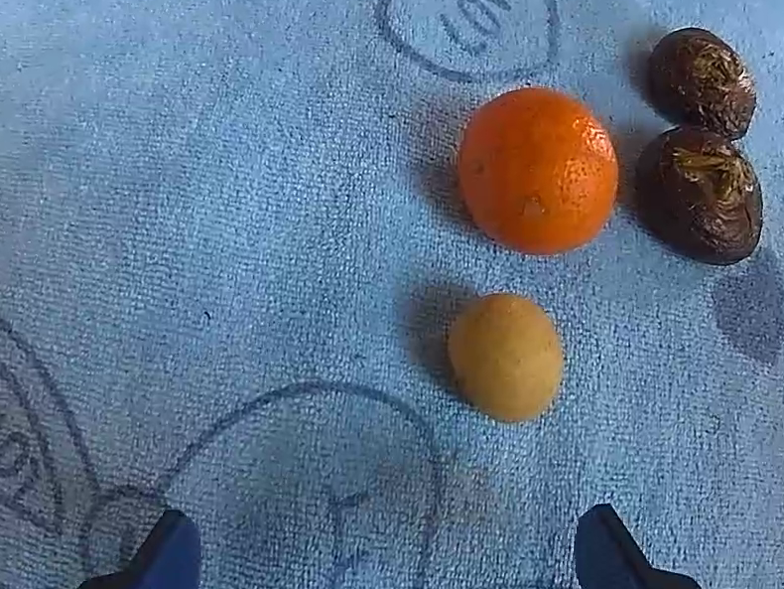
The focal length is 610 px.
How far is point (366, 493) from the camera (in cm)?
13.2
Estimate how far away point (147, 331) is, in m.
0.132
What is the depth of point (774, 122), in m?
0.179
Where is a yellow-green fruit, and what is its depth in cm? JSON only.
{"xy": [505, 351], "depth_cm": 12.4}
